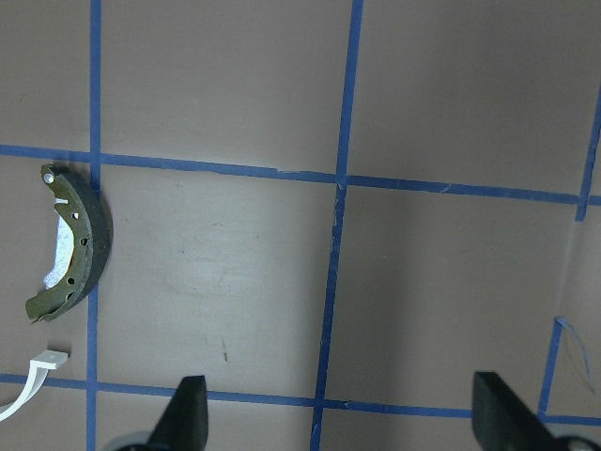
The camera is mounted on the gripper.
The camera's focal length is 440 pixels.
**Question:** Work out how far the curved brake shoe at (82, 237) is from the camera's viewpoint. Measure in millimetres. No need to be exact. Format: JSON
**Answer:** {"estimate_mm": 414}

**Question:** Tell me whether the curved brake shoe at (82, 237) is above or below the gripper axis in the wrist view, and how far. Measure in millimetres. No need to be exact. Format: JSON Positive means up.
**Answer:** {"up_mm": 19}

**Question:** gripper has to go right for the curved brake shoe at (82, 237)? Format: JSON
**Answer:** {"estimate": false}

